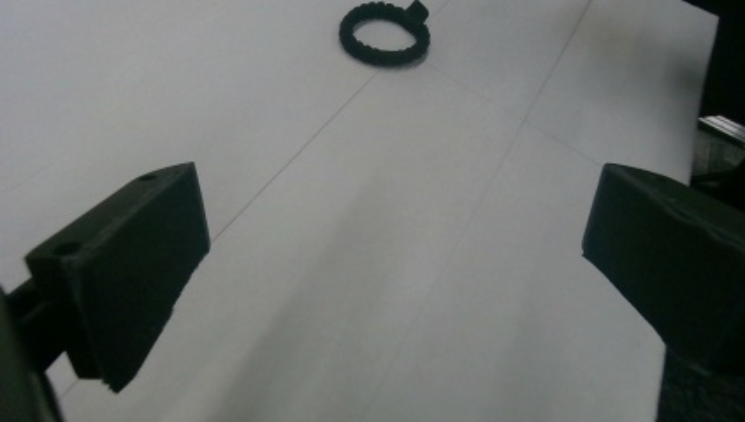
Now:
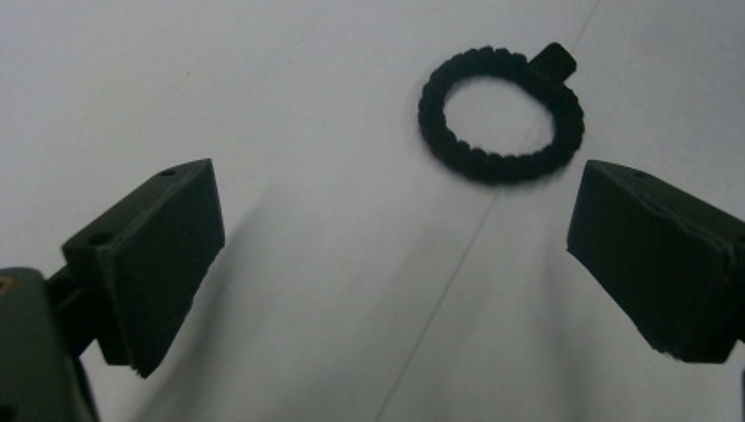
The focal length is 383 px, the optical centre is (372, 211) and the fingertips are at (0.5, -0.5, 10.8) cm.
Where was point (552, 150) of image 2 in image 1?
[410, 50]
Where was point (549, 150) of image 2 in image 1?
[408, 50]
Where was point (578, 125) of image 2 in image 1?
[427, 41]
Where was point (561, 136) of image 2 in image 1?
[417, 45]
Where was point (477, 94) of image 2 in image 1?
[375, 27]
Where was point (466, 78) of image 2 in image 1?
[369, 19]
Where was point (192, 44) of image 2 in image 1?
out of view
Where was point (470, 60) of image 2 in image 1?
[370, 9]
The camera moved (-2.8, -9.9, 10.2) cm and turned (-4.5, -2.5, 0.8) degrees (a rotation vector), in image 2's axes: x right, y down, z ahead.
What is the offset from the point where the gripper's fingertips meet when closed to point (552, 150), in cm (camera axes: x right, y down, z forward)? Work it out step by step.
Match in image 1: (410, 50)
Lens distortion: small
Without the rotation = (410, 50) rotated by (4.5, 2.5, -0.8) degrees = (426, 12)
Parallax in y = 12 - 150 = -138 px
Pixels from centre = 12 - 211 = -199 px
Depth = (focal length * move down - pixels from centre * move ahead) / parallax = (383 * (-9.9) - (-199) * 10.2) / (-138) = (-3791.7 - (-2029.8)) / (-138) = -1761.9 / (-138) = 12.8 cm
Right of the camera = (x - centre x) * depth / focal length = (552 - 372) * 12.8 / 383 = 6.0 cm
Down from the camera = (y - centre y) * depth / focal length = (150 - 211) * 12.8 / 383 = -2.0 cm
Offset = (right, down, depth) - fingertips = (6.0, -2.0, 12.8) - (0.5, -0.5, 10.8) = (5.5, -1.5, 2.0) cm
If I closed now, would that point be between the fingertips? no
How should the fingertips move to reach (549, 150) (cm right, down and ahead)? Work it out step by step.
Match in image 1: (408, 50)
Lens distortion: small
Without the rotation = (408, 50) rotated by (4.5, 2.5, -0.8) degrees = (424, 12)
Parallax in y = 12 - 150 = -138 px
Pixels from centre = 12 - 211 = -199 px
Depth = (focal length * move down - pixels from centre * move ahead) / parallax = (383 * (-9.9) - (-199) * 10.2) / (-138) = (-3791.7 - (-2029.8)) / (-138) = -1761.9 / (-138) = 12.8 cm
Right of the camera = (x - centre x) * depth / focal length = (549 - 372) * 12.8 / 383 = 5.9 cm
Down from the camera = (y - centre y) * depth / focal length = (150 - 211) * 12.8 / 383 = -2.0 cm
Offset = (right, down, depth) - fingertips = (5.9, -2.0, 12.8) - (0.5, -0.5, 10.8) = (5.4, -1.5, 2.0) cm
If I closed now, would that point be between the fingertips? no
